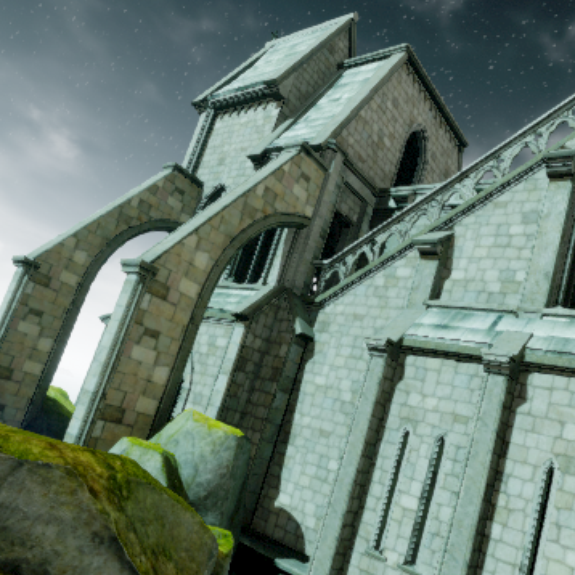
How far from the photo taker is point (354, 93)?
68.6 ft

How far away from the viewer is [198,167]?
2393cm

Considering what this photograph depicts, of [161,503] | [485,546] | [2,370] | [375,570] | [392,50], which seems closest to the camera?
[161,503]

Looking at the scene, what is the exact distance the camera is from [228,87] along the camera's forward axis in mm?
24667

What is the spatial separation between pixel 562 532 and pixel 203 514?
311 inches

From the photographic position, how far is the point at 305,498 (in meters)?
14.2

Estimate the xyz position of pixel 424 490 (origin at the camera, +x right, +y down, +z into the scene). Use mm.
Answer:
(3130, 4632, 10979)

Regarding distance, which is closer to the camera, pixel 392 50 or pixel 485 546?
pixel 485 546

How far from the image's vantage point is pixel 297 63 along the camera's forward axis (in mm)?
21863

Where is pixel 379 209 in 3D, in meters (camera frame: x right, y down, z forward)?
(3.64, -2.93, 19.99)

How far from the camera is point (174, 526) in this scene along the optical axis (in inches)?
280

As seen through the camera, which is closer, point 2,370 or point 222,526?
point 222,526

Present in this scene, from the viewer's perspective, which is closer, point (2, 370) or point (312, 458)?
point (312, 458)

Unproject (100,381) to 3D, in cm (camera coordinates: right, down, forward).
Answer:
(-441, 231, 1276)

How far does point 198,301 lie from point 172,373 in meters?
2.07

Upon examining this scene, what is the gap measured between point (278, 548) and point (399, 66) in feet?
59.9

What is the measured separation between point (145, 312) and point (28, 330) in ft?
23.1

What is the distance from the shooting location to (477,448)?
396 inches

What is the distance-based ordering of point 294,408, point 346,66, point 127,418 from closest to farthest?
1. point 127,418
2. point 294,408
3. point 346,66

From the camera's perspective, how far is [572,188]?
12428 millimetres

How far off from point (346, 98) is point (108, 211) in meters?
10.00

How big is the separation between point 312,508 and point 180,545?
768 cm

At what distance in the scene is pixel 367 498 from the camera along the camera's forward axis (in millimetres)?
11837
